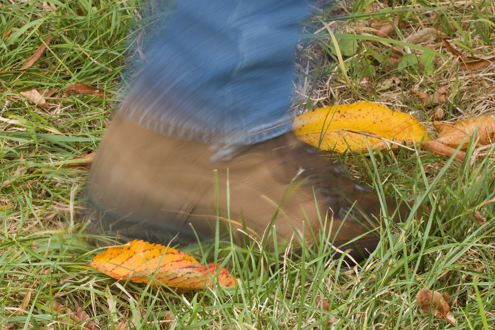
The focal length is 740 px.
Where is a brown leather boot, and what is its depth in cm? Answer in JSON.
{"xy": [229, 192], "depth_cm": 61.4}
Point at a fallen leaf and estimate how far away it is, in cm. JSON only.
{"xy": [148, 261], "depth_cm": 61.8}
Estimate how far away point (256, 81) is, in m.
0.656
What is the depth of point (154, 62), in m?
0.668
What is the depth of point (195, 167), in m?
0.654
